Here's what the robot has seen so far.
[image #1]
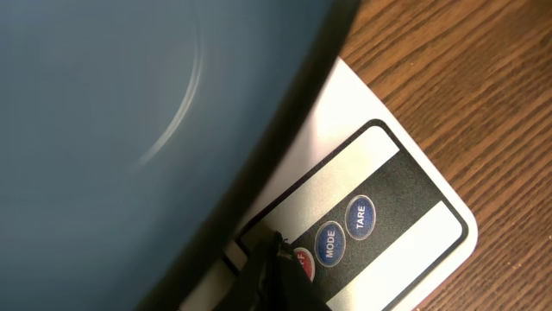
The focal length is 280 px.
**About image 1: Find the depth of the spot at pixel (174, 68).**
around 110 millimeters

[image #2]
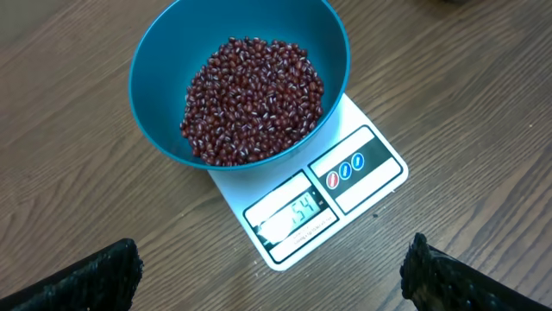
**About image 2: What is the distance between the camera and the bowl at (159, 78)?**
around 245 millimeters

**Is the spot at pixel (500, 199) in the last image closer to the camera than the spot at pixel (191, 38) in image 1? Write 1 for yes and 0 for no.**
0

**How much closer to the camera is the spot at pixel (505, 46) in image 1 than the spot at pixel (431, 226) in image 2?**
118 millimeters

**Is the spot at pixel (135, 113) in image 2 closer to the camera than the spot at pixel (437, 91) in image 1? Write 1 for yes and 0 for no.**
0

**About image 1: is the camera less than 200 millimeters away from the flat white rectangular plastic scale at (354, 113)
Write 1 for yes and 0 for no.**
1

